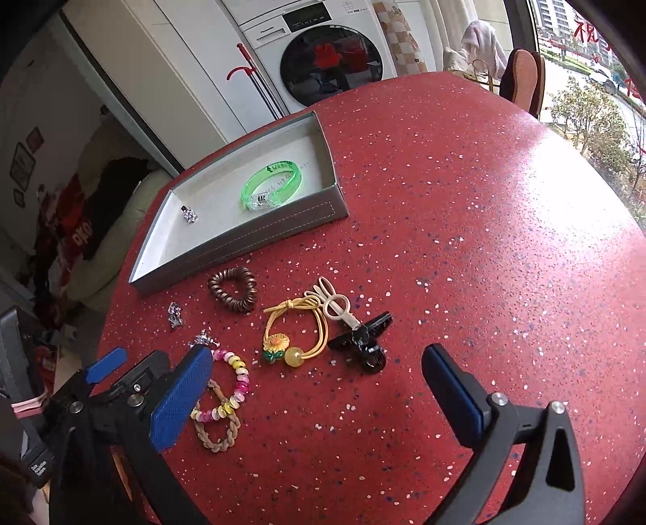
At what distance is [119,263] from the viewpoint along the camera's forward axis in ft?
3.025

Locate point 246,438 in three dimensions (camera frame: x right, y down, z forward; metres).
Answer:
(-0.050, 0.116, 0.145)

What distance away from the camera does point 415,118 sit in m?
0.266

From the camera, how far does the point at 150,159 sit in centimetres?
109.2

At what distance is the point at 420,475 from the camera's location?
0.316ft

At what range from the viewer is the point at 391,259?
177 mm

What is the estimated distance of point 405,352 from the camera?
0.460 ft

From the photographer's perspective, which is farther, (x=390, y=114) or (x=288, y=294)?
(x=390, y=114)

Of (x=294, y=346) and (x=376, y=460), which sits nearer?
(x=376, y=460)

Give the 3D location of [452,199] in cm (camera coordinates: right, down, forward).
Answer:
(11.5, -6.5, 18.1)

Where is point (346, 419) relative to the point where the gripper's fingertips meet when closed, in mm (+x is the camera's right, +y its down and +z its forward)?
(17, 50, 3)

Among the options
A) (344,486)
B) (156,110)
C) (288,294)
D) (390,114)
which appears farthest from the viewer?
(156,110)

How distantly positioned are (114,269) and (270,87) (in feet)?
3.876

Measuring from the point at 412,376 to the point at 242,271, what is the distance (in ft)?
0.498

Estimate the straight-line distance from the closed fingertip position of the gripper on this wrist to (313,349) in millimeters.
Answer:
30

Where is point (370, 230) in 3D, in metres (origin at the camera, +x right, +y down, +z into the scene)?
(0.044, -0.037, 0.199)

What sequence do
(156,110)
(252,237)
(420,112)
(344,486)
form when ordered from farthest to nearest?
(156,110), (420,112), (252,237), (344,486)

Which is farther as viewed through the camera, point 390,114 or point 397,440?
point 390,114

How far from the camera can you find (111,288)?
101.0cm

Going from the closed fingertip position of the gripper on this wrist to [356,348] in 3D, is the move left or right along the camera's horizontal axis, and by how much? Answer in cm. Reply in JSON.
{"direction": "right", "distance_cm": 2.2}

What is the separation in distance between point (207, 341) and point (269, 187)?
18.8cm

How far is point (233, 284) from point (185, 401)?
0.523ft

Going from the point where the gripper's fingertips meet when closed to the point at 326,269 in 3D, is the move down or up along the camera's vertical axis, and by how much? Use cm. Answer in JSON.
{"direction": "up", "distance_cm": 4.2}

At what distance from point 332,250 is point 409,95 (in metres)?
0.330

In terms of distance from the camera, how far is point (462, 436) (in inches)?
2.45

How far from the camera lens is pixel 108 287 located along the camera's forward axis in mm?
1003

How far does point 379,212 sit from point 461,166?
4.01 inches
